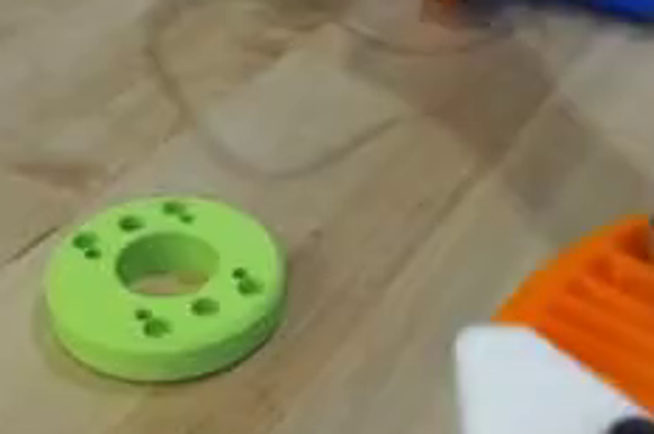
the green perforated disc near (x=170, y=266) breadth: 8.5cm
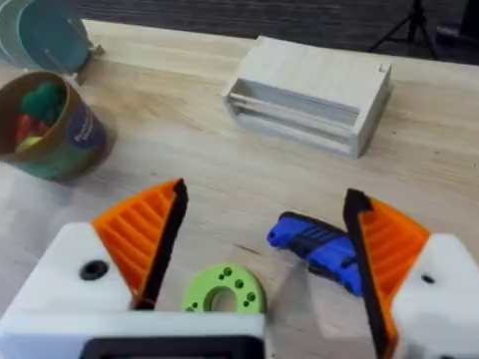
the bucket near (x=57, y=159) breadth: 15.7cm
